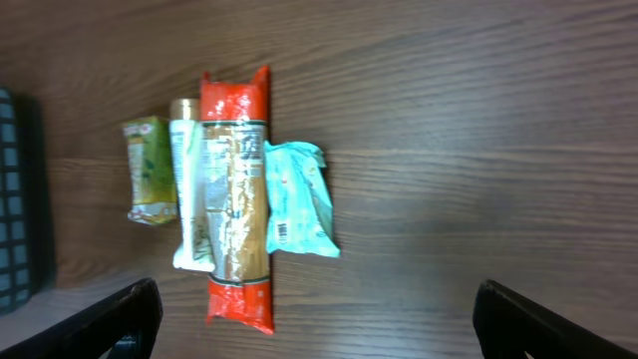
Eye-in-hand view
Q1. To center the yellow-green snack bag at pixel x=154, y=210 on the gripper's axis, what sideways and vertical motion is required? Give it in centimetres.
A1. You'd move 20.1 centimetres to the left and 13.0 centimetres down.

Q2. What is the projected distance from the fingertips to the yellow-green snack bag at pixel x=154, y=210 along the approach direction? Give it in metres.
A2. About 0.270 metres along the axis.

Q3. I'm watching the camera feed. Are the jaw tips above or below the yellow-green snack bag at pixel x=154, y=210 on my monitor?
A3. The jaw tips appear below the yellow-green snack bag at pixel x=154, y=210 in the shot.

